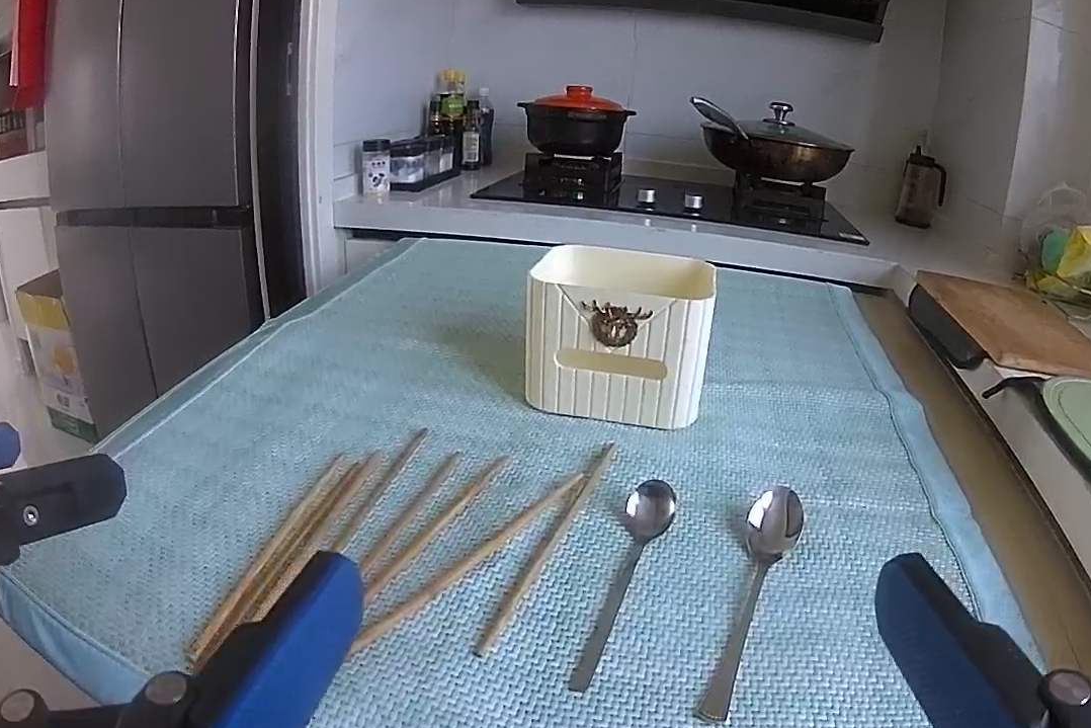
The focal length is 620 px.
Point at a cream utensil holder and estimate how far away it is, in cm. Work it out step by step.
Location: (617, 325)
Endpoints: (527, 323), (707, 347)
Span in pixels = sqrt((707 - 527)^2 + (347 - 323)^2) = 182 px
Real span ≈ 15.7 cm
Distance = focal length * real span / span in pixels = 620 * 15.7 / 182 = 53.5 cm
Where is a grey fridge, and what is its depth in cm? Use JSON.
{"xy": [151, 183], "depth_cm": 104.9}
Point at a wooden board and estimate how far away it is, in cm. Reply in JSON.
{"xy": [1011, 325], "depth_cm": 67.4}
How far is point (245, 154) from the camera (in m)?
0.992
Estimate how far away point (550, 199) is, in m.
1.143
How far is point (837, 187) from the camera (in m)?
1.472
